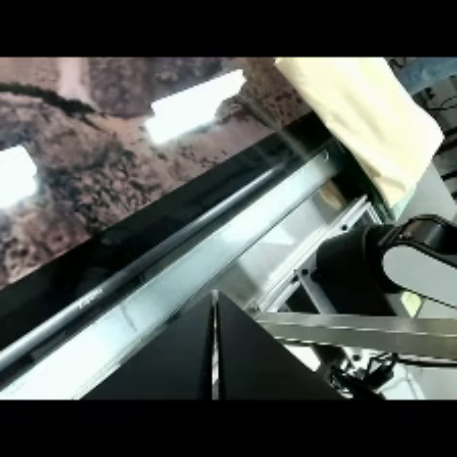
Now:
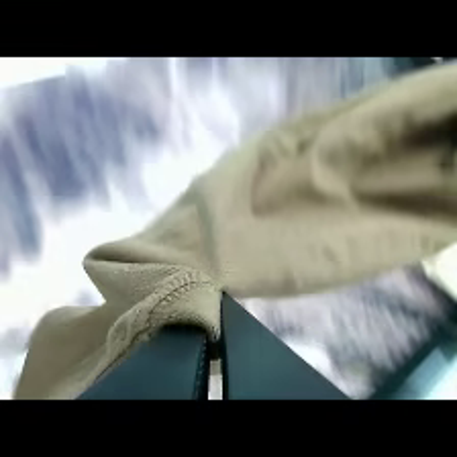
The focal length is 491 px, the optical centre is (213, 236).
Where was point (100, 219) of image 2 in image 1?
out of view
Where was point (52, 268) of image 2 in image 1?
out of view
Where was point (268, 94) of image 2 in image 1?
out of view
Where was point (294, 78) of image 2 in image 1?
out of view
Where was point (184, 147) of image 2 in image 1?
out of view
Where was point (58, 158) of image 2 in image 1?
out of view
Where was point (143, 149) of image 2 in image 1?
out of view
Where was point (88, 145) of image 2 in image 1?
out of view
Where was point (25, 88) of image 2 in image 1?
out of view
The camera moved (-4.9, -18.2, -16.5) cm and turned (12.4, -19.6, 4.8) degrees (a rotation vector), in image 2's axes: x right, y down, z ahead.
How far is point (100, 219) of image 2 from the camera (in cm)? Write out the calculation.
Match in image 1: out of view, so can't triangulate
Estimated depth: about 71.2 cm
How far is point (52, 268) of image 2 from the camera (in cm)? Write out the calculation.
Match in image 1: out of view, so can't triangulate
Estimated depth: about 65.2 cm
